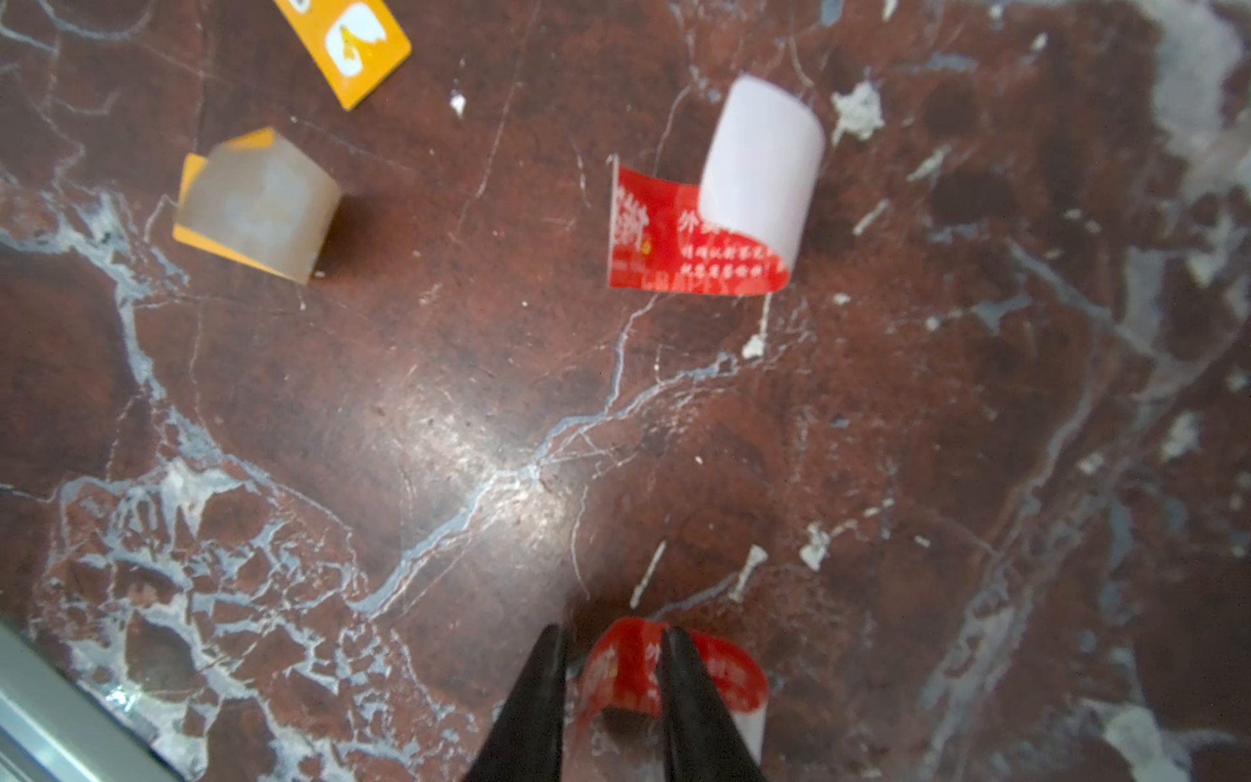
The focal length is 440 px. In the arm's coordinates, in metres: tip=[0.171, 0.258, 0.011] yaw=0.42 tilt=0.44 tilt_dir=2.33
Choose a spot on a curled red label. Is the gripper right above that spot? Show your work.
Curled red label: pixel (728, 669)
Where the gripper would land: (615, 640)
Error right in the image ≈ 0.025 m
Error up in the image ≈ -0.003 m
Image right, in the arm's axes = (cos(yaw), sin(yaw)) = (cos(0.42), sin(0.42)) = (0.913, 0.408)
Image up, in the arm's axes = (-sin(yaw), cos(yaw)) = (-0.408, 0.913)
Move = error right × image right + error up × image up = 0.025 × (0.913, 0.408) + (-0.003) × (-0.408, 0.913) = (0.024, 0.007) m
New position = tip + move = (0.171, 0.258) + (0.024, 0.007) = (0.195, 0.265) m
Distance to move = √(0.024² + 0.007²) = 0.025 m
Lined up (within 0.02 m)? 0.025 ≥ 0.02, so no
